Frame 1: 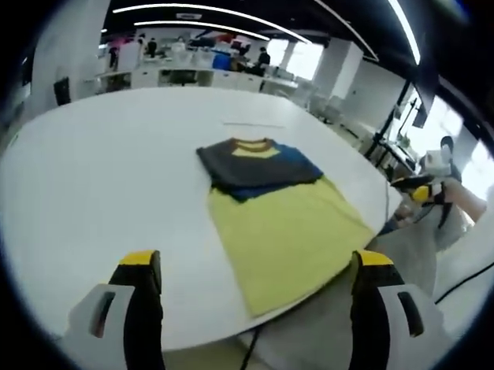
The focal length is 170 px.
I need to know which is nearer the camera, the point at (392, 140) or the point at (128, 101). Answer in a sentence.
The nearer one is the point at (128, 101).
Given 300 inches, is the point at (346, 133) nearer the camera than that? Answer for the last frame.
Yep
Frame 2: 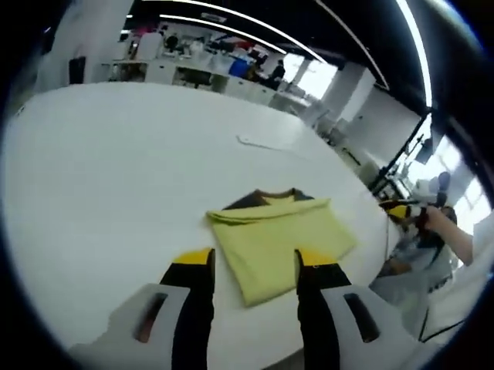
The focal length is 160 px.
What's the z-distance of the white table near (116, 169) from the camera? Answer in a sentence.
I'd say 10.2 inches.
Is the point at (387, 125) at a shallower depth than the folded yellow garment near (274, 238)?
Nope
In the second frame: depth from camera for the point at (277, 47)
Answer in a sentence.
The camera is 247.6 inches from the point at (277, 47).
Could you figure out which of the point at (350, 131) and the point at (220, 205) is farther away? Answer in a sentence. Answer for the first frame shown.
The farther one is the point at (350, 131).
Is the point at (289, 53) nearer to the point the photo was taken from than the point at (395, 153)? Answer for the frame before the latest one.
Nope
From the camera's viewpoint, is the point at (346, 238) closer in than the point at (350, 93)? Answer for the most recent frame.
Yep
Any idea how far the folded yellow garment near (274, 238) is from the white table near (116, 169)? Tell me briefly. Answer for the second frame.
Best guess: 14.3 inches.
